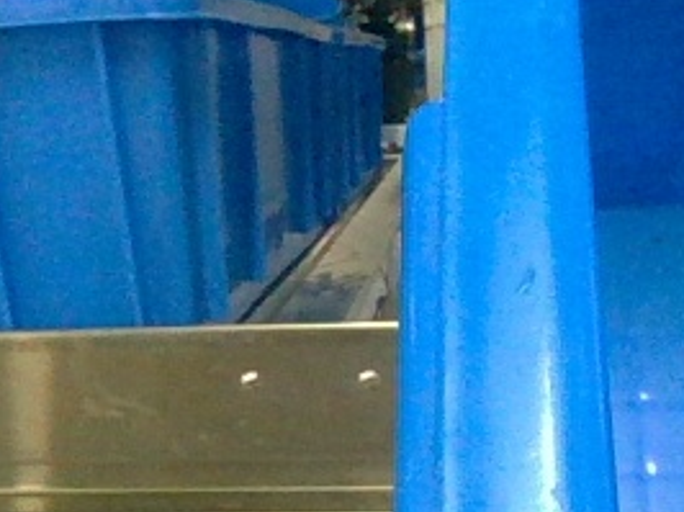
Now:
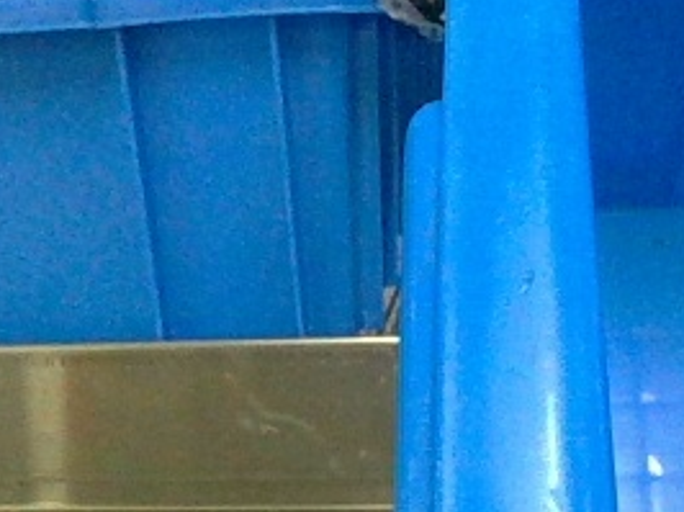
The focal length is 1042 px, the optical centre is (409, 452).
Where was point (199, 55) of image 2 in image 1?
[31, 60]
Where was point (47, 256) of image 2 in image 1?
out of view
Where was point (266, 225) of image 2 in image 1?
[104, 220]
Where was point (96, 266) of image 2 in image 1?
out of view
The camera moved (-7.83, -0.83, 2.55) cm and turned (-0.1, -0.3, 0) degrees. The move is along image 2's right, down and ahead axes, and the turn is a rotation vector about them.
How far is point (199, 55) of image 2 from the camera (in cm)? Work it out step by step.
Match in image 1: (31, 60)
Lens distortion: small
Corrected for the turn = (31, 60) rotated by (0.1, 0.3, 0) degrees = (37, 59)
Disparity in x = 37 − 199 = -162 px
Pixels from centre = 37 − 409 = -372 px
Depth = (focal length × move right − pixels from centre × move ahead) ÷ disparity = (1042 × (-7.83) − (-372) × 2.55) ÷ (-162) = (-8158.86 − (-948.6)) ÷ (-162) = -7210.26 ÷ (-162) = 44.5 cm
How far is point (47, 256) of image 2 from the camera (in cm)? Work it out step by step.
Match in image 1: out of view, so can't triangulate
Depth ≈ 48.1 cm
